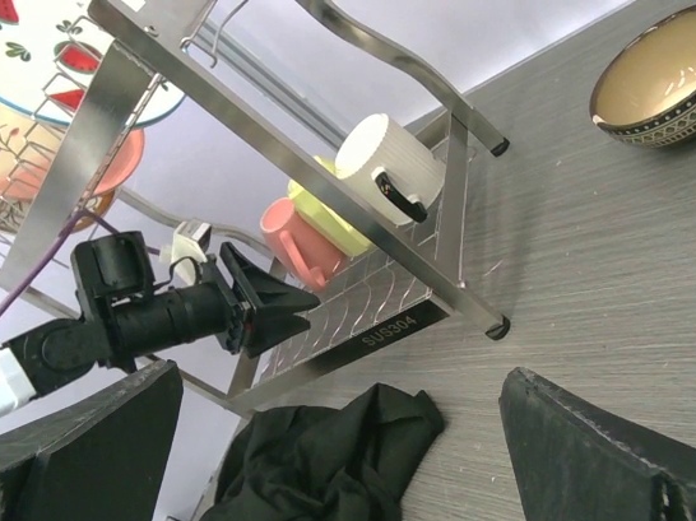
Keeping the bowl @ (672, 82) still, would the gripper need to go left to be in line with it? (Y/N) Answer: N
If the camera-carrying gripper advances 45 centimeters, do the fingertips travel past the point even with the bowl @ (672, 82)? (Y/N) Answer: Y
